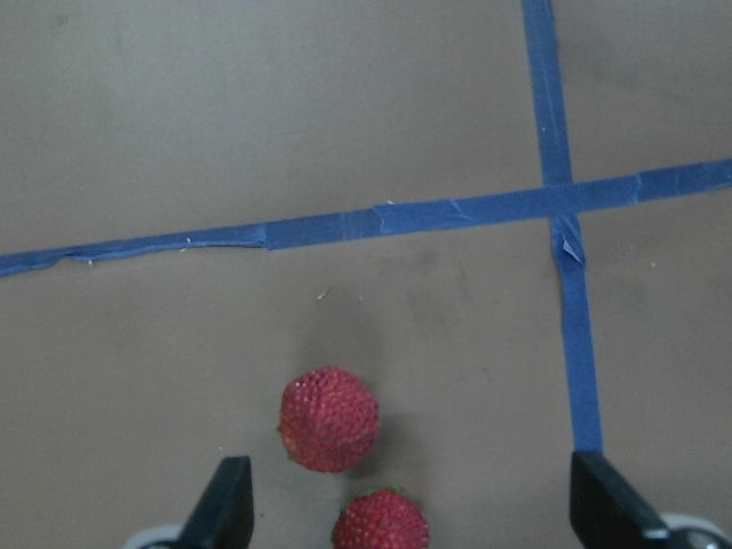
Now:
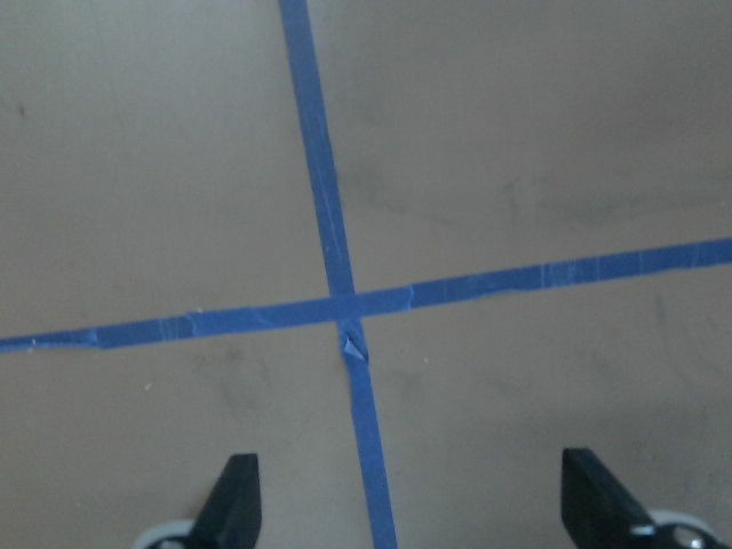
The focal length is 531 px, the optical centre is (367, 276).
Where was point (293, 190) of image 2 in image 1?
[507, 62]
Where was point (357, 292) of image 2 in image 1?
[575, 181]
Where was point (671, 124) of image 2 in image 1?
out of view
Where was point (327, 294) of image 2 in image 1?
[540, 184]
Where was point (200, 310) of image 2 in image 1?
[390, 203]
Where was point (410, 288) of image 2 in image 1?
[636, 177]
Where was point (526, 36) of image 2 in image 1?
out of view
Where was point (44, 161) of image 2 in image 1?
[221, 27]
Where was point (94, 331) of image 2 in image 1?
[262, 227]
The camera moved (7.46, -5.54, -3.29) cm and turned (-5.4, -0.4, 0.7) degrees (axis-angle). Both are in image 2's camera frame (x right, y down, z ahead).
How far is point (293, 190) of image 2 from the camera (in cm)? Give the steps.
Same point in image 1: (507, 62)
Lens distortion: small
Corrected for the turn = (507, 62) rotated by (5.4, 0.4, -0.7) degrees = (514, -1)
Parallax in x = 514 − 293 = 221 px
Pixels from centre = 514 − 367 = 147 px
Depth = (focal length × move right − pixels from centre × move ahead) / parallax = (531 × 7.46 − 147 × (-3.29)) / 221 = (3961.26 − (-483.63)) / 221 = 4444.89 / 221 = 20.1 cm
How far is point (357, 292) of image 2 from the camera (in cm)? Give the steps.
Same point in image 1: (575, 181)
Lens distortion: small
Corrected for the turn = (575, 181) rotated by (5.4, 0.4, -0.7) degrees = (582, 125)
Parallax in x = 582 − 357 = 225 px
Pixels from centre = 582 − 367 = 215 px
Depth = (focal length × move right − pixels from centre × move ahead) / parallax = (531 × 7.46 − 215 × (-3.29)) / 225 = (3961.26 − (-707.35)) / 225 = 4668.61 / 225 = 20.7 cm
